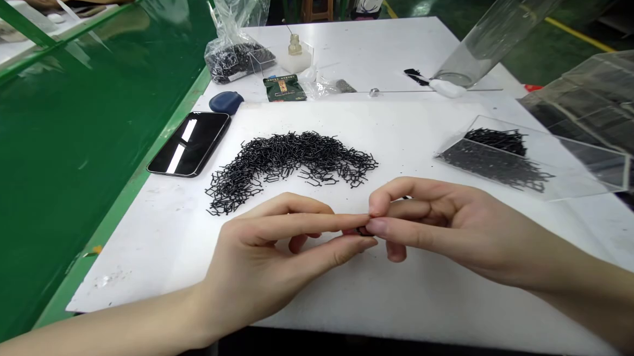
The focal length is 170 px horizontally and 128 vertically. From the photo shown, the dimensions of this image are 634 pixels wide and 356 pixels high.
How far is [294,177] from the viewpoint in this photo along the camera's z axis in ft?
0.706

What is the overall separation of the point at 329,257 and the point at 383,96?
0.386 m

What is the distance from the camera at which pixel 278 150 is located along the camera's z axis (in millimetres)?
228

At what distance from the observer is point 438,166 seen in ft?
0.785

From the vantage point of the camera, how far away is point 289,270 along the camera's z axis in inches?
3.91

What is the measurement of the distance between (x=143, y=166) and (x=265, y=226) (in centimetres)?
28.9

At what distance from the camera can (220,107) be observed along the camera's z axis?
294 mm

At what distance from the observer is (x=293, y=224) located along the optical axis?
0.105 meters

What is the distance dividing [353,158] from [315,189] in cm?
7.6

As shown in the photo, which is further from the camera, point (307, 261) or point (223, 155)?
point (223, 155)

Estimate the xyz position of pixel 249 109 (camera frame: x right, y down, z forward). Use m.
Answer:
(-0.118, -0.156, 0.292)

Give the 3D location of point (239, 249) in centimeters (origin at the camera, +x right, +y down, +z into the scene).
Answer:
(-4.6, 5.6, 9.5)

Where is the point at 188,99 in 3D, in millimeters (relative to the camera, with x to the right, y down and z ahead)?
(-274, -223, 344)

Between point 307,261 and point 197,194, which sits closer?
point 307,261

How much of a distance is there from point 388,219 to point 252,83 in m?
0.444

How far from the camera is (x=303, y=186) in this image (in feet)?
0.687

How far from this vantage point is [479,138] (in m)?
0.211

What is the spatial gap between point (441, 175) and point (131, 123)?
195.7 centimetres

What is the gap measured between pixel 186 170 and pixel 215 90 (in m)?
0.273

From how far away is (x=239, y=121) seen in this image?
0.889ft
